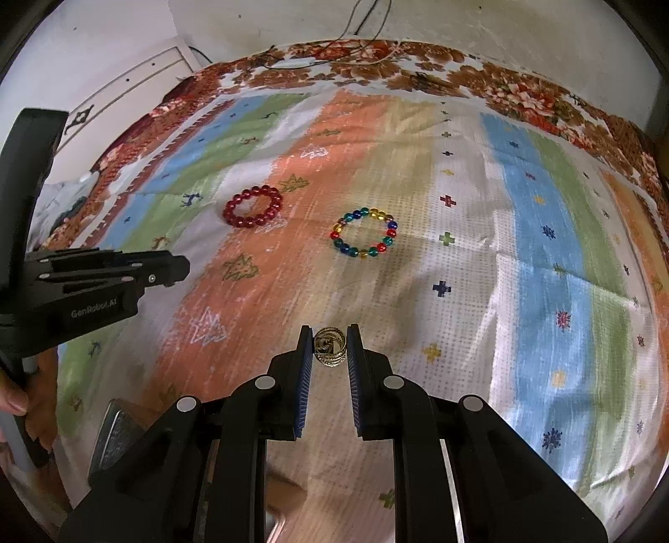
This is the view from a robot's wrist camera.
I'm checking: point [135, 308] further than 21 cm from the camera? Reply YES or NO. NO
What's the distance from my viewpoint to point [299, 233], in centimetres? 26.3
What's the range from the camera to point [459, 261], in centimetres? 22.3
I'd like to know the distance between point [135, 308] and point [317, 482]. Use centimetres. 16.1
